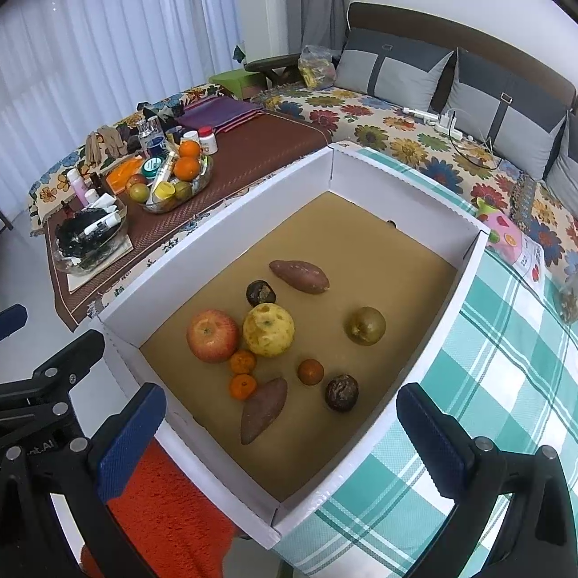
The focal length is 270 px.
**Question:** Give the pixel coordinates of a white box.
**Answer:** column 467, row 271

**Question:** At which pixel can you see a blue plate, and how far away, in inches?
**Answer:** No blue plate in view, so I can't say.

